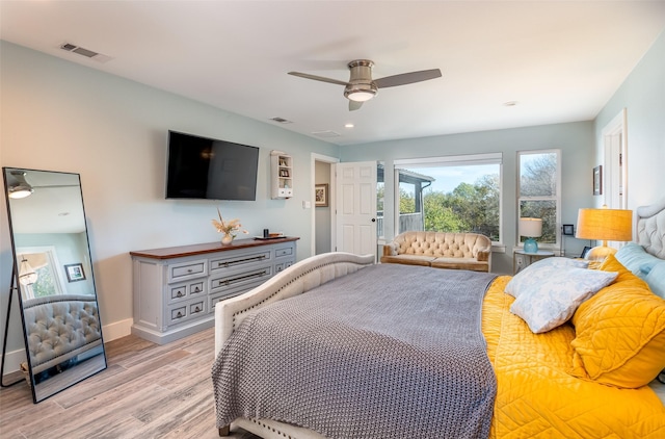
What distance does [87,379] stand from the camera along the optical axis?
2.46m

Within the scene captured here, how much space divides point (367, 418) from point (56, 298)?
2.51m

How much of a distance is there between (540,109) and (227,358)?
4.50m

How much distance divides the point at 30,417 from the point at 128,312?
1336 millimetres

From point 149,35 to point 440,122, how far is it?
371 cm

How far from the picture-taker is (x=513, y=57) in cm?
271

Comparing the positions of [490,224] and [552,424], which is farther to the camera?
[490,224]

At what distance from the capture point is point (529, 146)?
200 inches

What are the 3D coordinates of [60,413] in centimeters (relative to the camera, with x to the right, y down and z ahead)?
(-167, 119, 206)

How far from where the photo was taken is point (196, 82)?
332 centimetres

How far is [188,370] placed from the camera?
102 inches

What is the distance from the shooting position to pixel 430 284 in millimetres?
2436

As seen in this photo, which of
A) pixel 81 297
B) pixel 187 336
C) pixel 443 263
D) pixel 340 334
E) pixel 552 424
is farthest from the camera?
pixel 443 263

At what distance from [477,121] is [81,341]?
16.7ft

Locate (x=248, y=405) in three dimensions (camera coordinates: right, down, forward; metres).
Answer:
(-0.40, 0.89, 1.61)

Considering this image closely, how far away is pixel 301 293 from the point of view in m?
2.20

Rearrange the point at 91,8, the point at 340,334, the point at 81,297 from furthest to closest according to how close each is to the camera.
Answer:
the point at 81,297 → the point at 91,8 → the point at 340,334

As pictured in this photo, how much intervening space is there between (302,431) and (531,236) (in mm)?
4472

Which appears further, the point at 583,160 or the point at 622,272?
the point at 583,160

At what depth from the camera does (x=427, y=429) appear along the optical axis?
120 cm

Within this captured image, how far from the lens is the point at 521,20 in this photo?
2180mm

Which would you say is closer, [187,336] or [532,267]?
[532,267]

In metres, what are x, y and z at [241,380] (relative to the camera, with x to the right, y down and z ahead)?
(-0.44, 0.78, 1.64)
